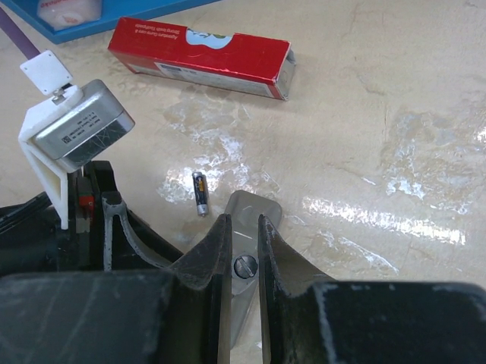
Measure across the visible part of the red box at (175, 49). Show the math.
Real size ~ 18.7 cm
Edges: (111, 38), (293, 71)
Apparent size = sqrt((293 - 111)**2 + (71 - 38)**2) = 185 px
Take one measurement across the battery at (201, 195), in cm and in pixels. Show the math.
Real size ~ 4.4 cm
Edges: (198, 171), (204, 215)
Apparent size = sqrt((204 - 198)**2 + (215 - 171)**2) = 44 px
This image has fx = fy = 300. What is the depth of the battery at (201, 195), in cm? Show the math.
Distance from the camera = focal length * real size / apparent size = 300 * 4.4 / 44 = 30.0 cm
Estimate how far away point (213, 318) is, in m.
0.063
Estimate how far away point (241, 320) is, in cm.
25.1
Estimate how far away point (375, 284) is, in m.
0.033
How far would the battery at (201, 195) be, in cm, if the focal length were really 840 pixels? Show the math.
Distance from the camera = focal length * real size / apparent size = 840 * 4.4 / 44 = 84.0 cm
